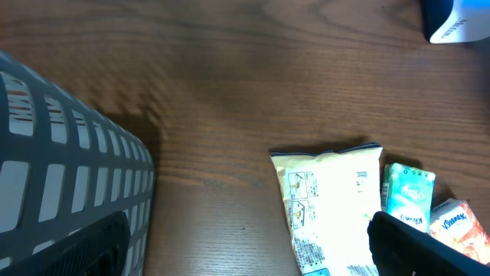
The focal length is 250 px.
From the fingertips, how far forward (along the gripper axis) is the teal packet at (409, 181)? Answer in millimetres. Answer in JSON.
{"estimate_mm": 173}
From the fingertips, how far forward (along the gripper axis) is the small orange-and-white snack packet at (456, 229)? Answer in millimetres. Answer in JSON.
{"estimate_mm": 143}
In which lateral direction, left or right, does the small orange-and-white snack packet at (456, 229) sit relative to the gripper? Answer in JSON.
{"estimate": "right"}
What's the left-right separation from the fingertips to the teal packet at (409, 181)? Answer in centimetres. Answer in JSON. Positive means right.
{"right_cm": 19.5}
